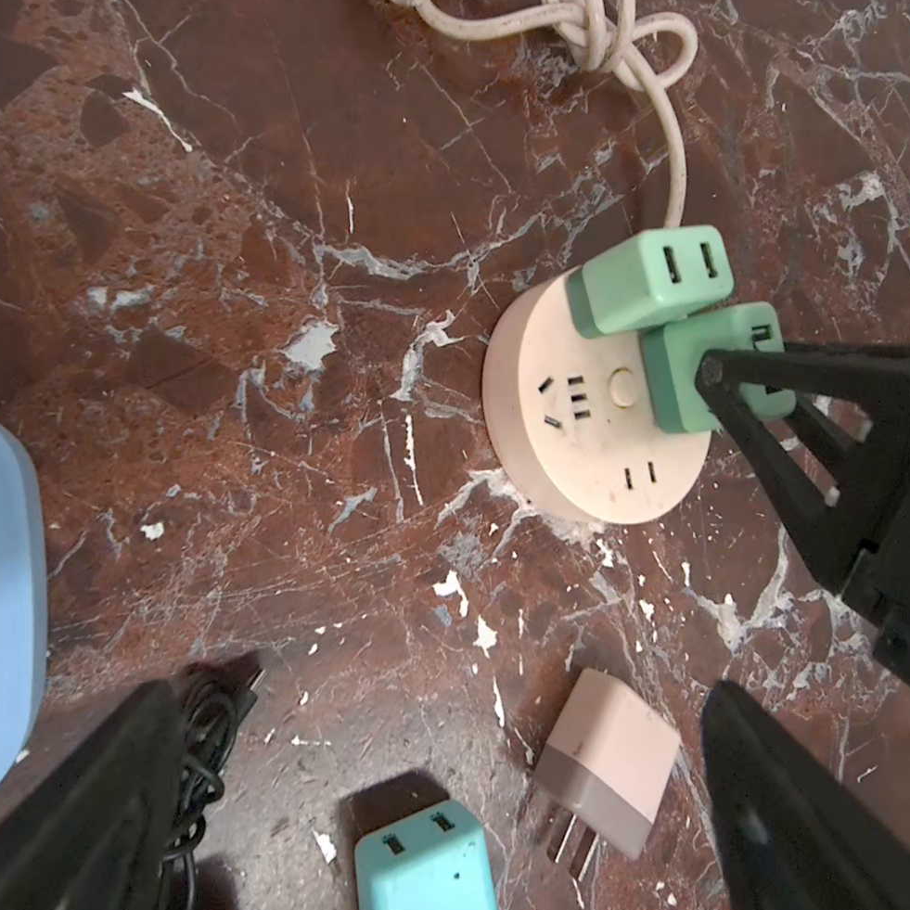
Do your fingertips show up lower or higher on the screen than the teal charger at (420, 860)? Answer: higher
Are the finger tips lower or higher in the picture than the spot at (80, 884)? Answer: higher
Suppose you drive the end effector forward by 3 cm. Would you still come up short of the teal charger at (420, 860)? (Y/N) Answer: Y
